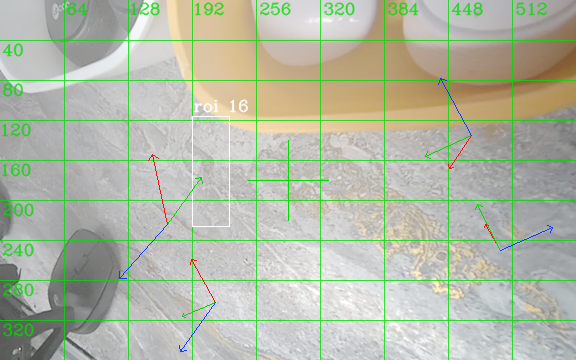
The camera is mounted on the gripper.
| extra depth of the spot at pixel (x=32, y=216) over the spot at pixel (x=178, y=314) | 6.9 cm |
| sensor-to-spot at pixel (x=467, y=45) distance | 16.6 cm |
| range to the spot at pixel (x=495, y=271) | 20.1 cm |
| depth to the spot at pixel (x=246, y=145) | 24.4 cm |
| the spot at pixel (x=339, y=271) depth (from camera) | 22.9 cm |
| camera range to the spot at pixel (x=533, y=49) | 16.3 cm |
